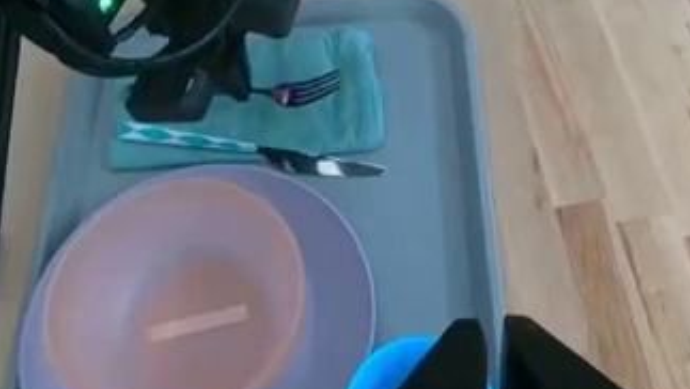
[request] Determine the distance from the tray seen at x=441, y=161 to the napkin seen at x=353, y=63. Measure in inches. No need to be exact. Tell me briefly.
[reply] Going straight from the tray seen at x=441, y=161 to the napkin seen at x=353, y=63 covers 5 in.
[request] What is the Euclidean distance between the spot at x=86, y=199 and the spot at x=577, y=296? Measure in inches. No need to be exact. Tell me briefly.
[reply] Taking depth into account, the spot at x=86, y=199 and the spot at x=577, y=296 are 16 in apart.
[request] How far from the spot at x=349, y=212 is the spot at x=678, y=7? Measure in inches. No need to be exact. Tell me briefly.
[reply] The straight-line distance between the spot at x=678, y=7 and the spot at x=349, y=212 is 14 in.
